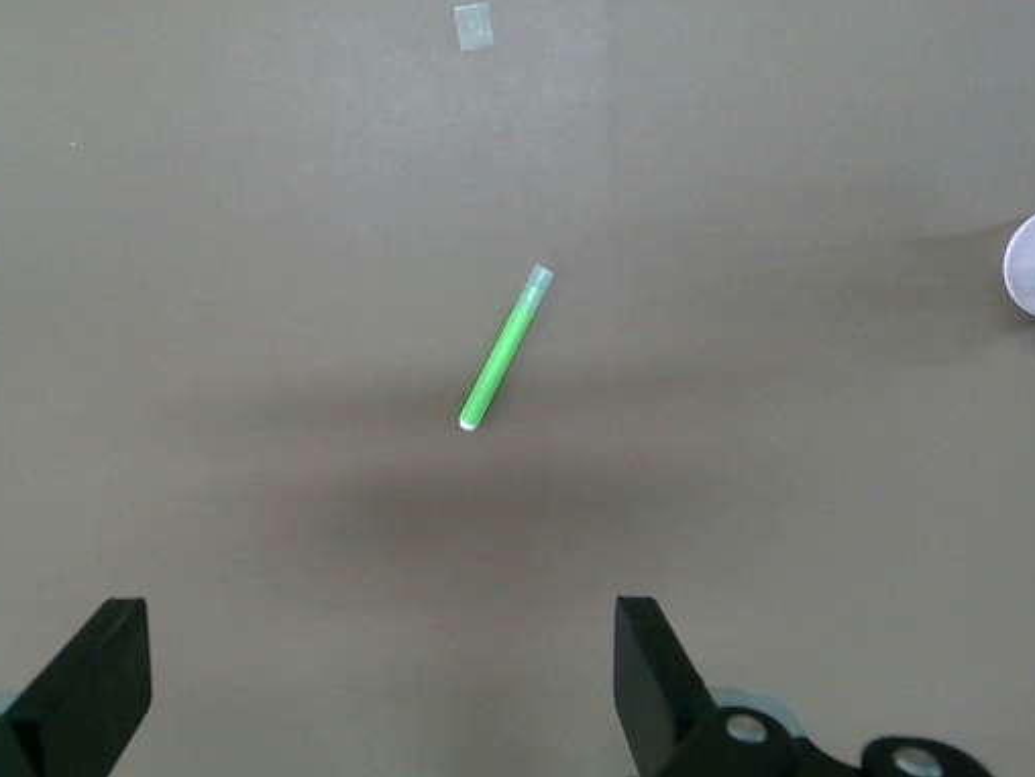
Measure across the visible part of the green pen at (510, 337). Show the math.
Actual span ≈ 13.1 cm
Endpoints: (465, 429), (545, 268)
Span in pixels = √((545 − 465)² + (429 − 268)²) = 180 px
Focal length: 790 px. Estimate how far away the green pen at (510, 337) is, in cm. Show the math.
Distance = focal length × actual span ÷ span in pixels = 790 × 13.1 ÷ 180 = 57.5 cm
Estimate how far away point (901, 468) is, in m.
0.577
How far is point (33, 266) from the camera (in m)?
0.587
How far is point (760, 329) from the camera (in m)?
0.568
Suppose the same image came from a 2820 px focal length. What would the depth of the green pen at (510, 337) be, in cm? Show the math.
Distance = focal length × actual span ÷ span in pixels = 2820 × 13.1 ÷ 180 = 205.2 cm
